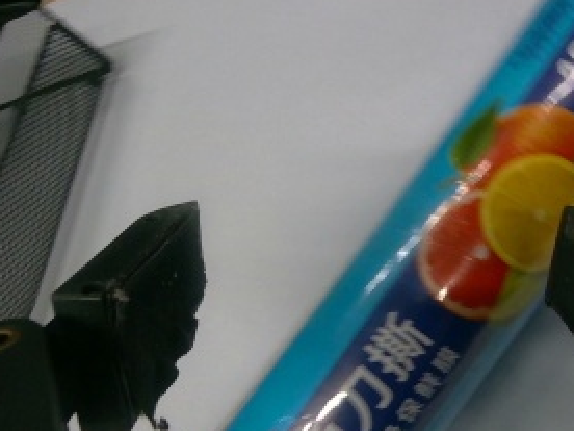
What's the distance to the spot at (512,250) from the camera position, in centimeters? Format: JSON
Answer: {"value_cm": 12.1}
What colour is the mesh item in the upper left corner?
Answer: Black
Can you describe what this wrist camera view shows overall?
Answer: A shiny package with pictures of citrus fruit and Chinese writing lies diagonally on a plain white surface. Part of a black mesh item is visible at the upper left. Dark gripper fingers show at the lower left and the right edge.
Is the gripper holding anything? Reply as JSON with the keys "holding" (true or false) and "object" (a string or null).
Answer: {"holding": false, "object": null}
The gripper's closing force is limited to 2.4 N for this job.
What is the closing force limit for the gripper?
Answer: The gripper's closing force is limited to 2.4 N.
